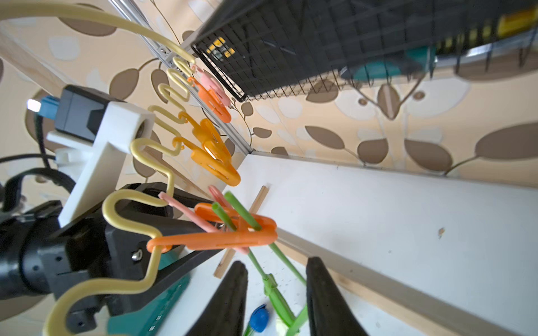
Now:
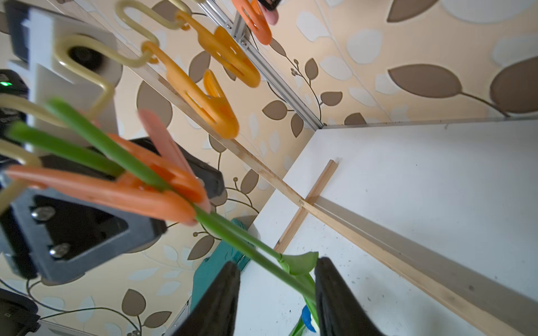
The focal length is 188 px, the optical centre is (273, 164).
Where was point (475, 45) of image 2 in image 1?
[350, 127]
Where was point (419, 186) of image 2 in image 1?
[324, 207]
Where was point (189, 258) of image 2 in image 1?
hidden
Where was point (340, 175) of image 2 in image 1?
[271, 198]
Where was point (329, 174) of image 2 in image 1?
[262, 197]
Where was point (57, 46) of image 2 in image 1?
moved
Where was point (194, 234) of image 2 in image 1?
hidden
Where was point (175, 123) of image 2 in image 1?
hidden
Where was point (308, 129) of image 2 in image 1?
[239, 153]
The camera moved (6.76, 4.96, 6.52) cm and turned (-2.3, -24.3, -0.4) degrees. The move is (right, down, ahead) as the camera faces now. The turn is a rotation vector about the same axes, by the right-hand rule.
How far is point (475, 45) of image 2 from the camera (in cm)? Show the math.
Match in image 1: (350, 127)
Lens distortion: small, but non-square pixels can throw off triangulation
Depth by eye ≈ 23.1 cm
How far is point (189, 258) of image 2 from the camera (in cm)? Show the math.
Match in image 1: hidden, so can't triangulate
Depth by eye ≈ 69.5 cm
